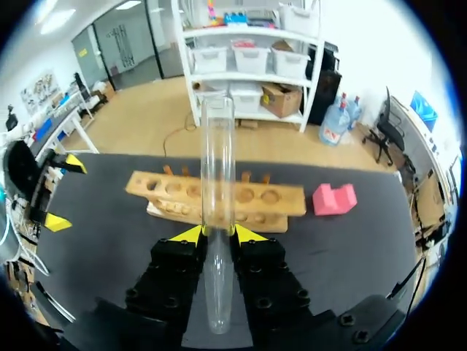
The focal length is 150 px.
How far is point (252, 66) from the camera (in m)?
1.036
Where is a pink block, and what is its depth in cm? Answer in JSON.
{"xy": [338, 201], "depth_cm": 22.4}
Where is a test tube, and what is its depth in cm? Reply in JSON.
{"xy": [217, 123], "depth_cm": 9.9}
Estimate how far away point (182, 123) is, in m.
1.715
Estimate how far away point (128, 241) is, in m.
0.222
